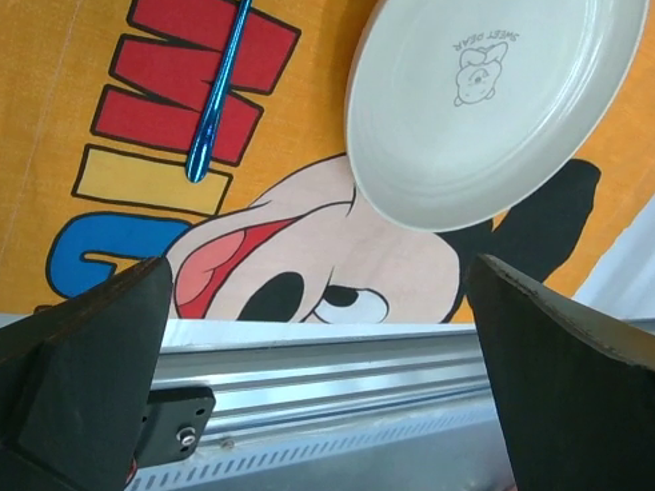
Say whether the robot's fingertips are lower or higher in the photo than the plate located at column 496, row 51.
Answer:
In the photo, the robot's fingertips appear lower than the plate located at column 496, row 51.
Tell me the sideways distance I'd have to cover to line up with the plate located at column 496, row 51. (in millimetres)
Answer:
101mm to the right, approximately.
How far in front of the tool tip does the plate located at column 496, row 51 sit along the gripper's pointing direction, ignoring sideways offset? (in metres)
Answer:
The plate located at column 496, row 51 is 0.174m ahead.
